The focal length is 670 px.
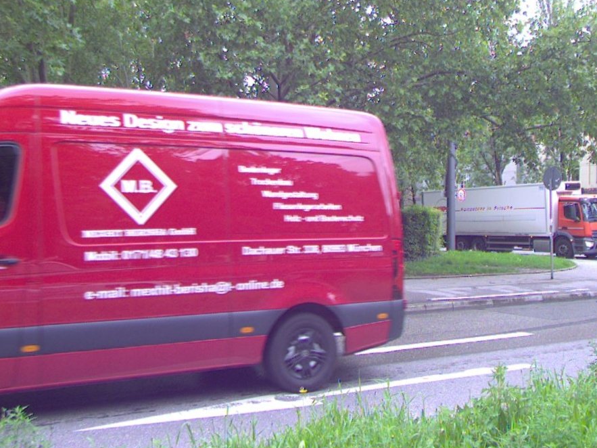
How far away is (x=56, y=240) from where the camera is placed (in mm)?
4971

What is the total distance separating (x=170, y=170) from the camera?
5.46 m

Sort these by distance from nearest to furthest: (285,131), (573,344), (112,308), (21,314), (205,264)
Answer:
(21,314)
(112,308)
(205,264)
(285,131)
(573,344)

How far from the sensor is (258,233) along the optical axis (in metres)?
5.81

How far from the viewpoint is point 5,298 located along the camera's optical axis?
479 centimetres

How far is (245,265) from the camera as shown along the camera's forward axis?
18.8ft

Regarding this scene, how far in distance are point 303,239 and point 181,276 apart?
118cm

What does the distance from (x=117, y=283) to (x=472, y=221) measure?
34.2 m

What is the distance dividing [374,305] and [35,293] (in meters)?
3.18

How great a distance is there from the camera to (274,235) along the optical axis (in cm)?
585

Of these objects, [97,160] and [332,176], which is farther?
[332,176]

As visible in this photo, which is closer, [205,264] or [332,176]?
[205,264]

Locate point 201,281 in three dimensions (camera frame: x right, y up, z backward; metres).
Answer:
(-0.81, -0.45, -5.51)

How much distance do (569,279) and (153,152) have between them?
13685mm

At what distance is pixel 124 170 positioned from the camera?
17.3ft

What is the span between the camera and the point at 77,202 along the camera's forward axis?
207 inches

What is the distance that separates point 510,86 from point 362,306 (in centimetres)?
1376

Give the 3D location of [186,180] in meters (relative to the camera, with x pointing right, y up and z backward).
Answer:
(-0.93, 0.35, -5.55)

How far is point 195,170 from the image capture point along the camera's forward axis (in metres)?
5.56

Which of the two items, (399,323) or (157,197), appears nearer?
(157,197)

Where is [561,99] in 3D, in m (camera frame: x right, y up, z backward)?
(6.48, 2.95, -16.52)

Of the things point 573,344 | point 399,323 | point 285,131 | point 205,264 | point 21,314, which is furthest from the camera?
point 573,344

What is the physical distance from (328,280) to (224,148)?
1.49 meters
